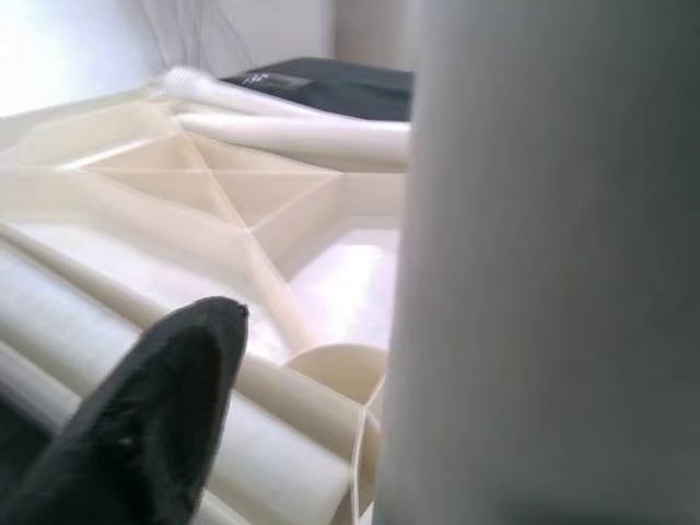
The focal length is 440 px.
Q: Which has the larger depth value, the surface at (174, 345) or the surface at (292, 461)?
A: the surface at (292, 461)
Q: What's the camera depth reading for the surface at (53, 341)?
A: 13.4 centimetres
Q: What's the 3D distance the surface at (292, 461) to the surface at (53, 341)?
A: 8.6 centimetres
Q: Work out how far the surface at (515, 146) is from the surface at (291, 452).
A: 8.4 centimetres
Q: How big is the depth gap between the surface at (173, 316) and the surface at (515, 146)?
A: 2.1 centimetres
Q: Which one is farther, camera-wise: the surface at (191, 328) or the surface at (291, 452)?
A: the surface at (291, 452)
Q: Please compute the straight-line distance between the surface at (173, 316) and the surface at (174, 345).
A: 1.3 centimetres
